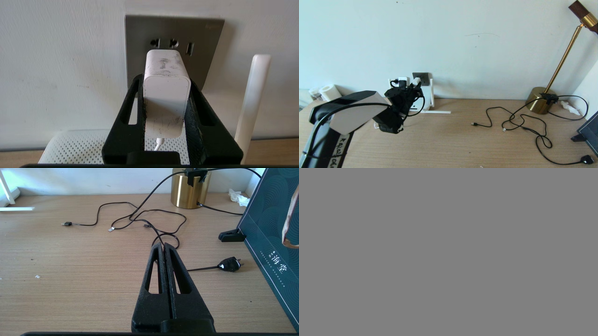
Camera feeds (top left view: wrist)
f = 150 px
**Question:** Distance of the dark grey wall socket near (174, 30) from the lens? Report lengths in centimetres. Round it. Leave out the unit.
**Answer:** 14

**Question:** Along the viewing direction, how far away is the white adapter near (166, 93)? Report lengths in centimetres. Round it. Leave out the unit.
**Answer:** 10

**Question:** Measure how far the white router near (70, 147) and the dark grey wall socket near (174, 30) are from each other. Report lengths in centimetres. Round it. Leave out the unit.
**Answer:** 20

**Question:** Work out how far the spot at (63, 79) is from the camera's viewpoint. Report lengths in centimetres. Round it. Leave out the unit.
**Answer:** 17

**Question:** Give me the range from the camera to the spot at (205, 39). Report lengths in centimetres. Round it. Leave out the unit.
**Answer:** 15

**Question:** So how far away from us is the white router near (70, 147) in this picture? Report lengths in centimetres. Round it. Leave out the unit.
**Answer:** 20

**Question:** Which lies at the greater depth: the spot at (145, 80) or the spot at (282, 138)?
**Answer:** spot at (282, 138)

